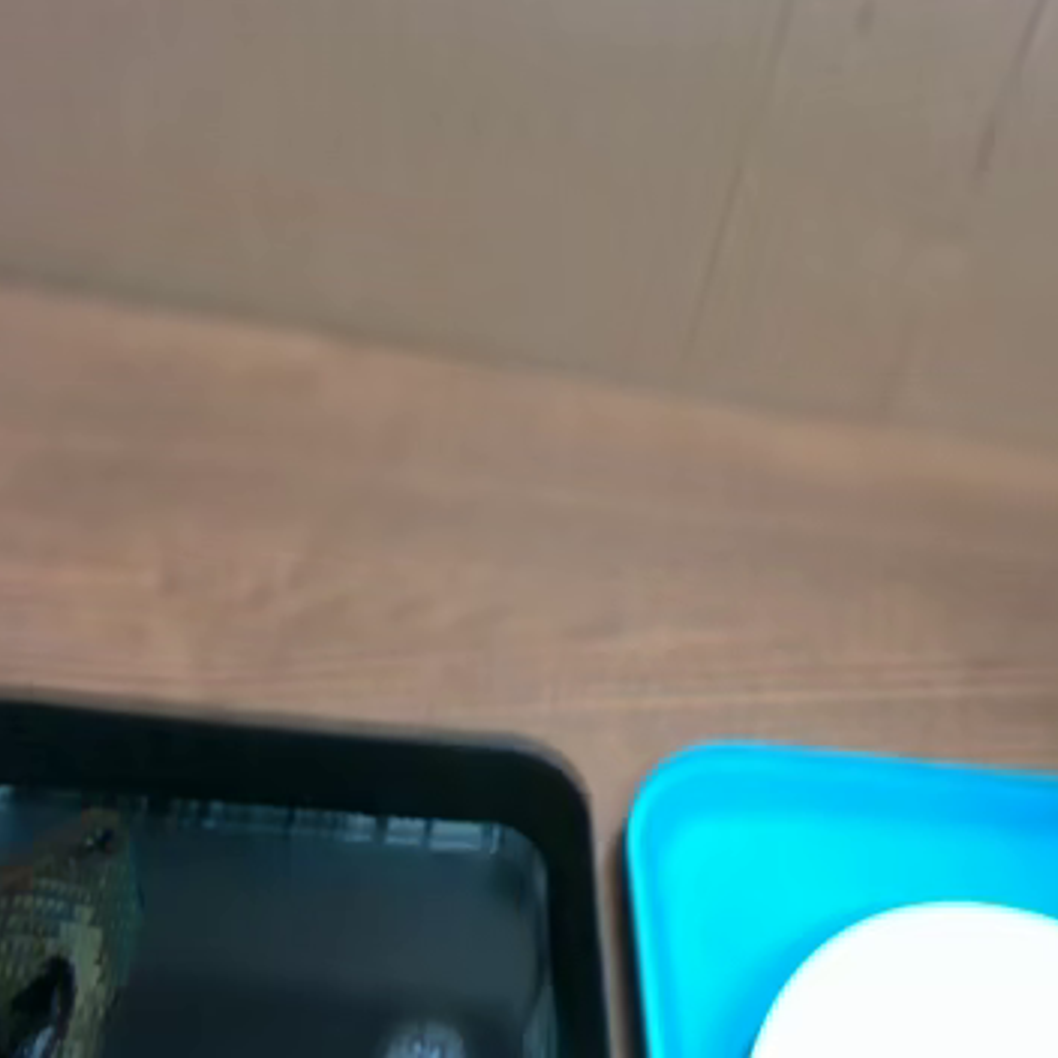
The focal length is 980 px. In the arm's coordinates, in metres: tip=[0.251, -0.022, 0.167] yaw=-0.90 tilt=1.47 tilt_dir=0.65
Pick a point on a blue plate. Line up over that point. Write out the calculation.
Blue plate: pixel (785, 843)
Spot straight below the gripper: below the image
Error right in the image ≈ 0.102 m
Error up in the image ≈ 0.164 m
Image right, in the arm's axes = (cos(yaw), sin(yaw)) = (cos(-0.90), sin(-0.90)) = (0.622, -0.783)
Image up, in the arm's axes = (-sin(yaw), cos(yaw)) = (0.783, 0.622)
Move = error right × image right + error up × image up = 0.102 × (0.622, -0.783) + 0.164 × (0.783, 0.622) = (0.192, 0.022) m
Target = tip + move = (0.251, -0.022) + (0.192, 0.022) = (0.443, 0.000) m
Length of the move = √(0.192² + 0.022²) = 0.193 m
Already lined up (within 0.02 m)? 0.193 ≥ 0.02, so no
